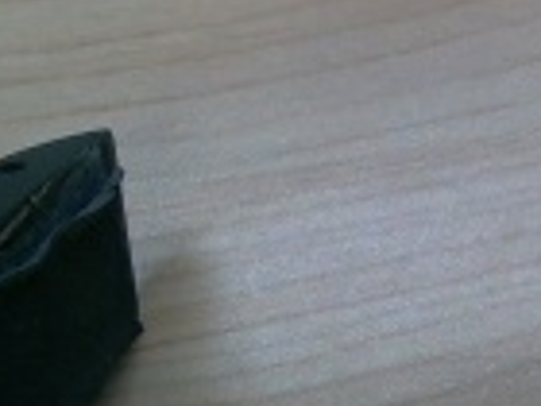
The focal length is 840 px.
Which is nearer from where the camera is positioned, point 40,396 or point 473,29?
point 40,396

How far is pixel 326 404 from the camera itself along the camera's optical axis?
0.316 ft

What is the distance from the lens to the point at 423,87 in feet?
0.352

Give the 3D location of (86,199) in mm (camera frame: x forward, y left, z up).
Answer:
(82, 16, 1)

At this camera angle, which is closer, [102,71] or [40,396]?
[40,396]

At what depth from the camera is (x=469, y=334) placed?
0.312 feet

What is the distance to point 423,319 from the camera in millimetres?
97

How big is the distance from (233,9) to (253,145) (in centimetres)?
2.1

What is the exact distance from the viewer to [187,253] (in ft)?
0.349

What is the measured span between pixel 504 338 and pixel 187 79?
0.053m

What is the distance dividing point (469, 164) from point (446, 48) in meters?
0.017

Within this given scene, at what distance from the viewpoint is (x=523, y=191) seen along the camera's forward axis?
100 millimetres

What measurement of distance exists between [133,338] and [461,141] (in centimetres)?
4.5

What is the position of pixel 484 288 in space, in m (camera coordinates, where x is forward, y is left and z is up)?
(0.096, -0.025, -0.010)

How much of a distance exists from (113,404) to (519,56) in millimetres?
65

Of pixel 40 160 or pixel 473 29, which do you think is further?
pixel 473 29

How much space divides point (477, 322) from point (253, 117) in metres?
0.039

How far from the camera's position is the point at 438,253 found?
0.326 feet

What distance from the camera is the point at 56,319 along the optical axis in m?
0.079

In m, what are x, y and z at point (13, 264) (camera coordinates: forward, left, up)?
(0.073, 0.020, -0.005)

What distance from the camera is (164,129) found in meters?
0.113
